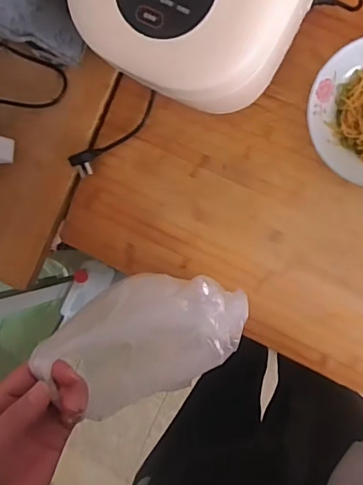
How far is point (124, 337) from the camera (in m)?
0.450
